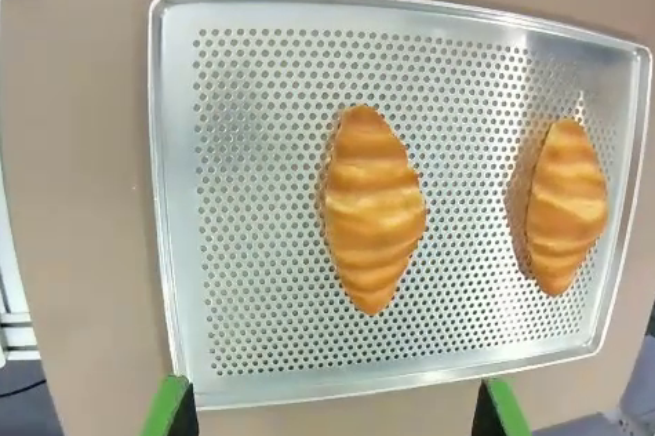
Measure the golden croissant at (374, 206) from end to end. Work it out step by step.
True size ≈ 14.3 cm
Edges: (374, 111), (374, 313)
Size in pixels = 313 − 111 = 202 px
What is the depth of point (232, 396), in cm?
38.1
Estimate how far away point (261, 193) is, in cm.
33.9
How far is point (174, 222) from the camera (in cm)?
33.2
